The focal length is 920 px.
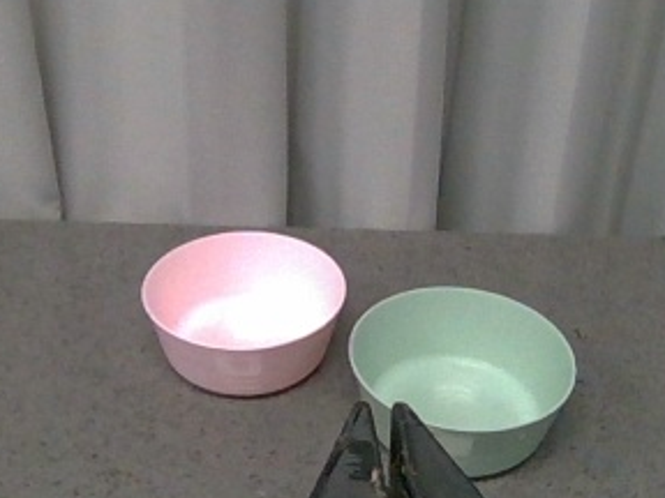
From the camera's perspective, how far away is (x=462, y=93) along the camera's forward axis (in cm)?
67.9

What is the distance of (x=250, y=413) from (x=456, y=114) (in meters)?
0.29

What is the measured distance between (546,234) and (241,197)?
235 millimetres

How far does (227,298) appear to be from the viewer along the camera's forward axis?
59.5cm

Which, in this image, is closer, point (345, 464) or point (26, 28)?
point (345, 464)

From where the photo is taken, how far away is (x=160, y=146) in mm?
661

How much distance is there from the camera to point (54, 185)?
0.69 metres

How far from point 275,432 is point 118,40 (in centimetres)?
29.2

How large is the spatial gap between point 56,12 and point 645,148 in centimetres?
44.9

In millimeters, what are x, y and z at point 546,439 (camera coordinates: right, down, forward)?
(115, 103, 508)

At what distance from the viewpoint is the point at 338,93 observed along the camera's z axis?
26.17 inches

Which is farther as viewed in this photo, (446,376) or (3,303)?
(3,303)

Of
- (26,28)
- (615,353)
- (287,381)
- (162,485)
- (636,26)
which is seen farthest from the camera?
(636,26)

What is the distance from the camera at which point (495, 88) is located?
0.68m

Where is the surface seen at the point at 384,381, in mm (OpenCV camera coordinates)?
(29, 76, 531)

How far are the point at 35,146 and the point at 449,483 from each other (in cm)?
62.5

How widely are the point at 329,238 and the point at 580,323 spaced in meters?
0.19

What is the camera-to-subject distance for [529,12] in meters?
0.64

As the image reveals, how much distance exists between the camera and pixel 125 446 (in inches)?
19.41

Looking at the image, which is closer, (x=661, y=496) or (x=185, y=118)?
(x=661, y=496)

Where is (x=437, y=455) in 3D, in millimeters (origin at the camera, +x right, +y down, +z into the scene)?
(10, 20, 90)

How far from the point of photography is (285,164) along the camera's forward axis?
0.69 meters

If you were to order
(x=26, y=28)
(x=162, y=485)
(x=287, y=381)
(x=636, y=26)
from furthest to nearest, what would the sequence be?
1. (x=636, y=26)
2. (x=26, y=28)
3. (x=287, y=381)
4. (x=162, y=485)
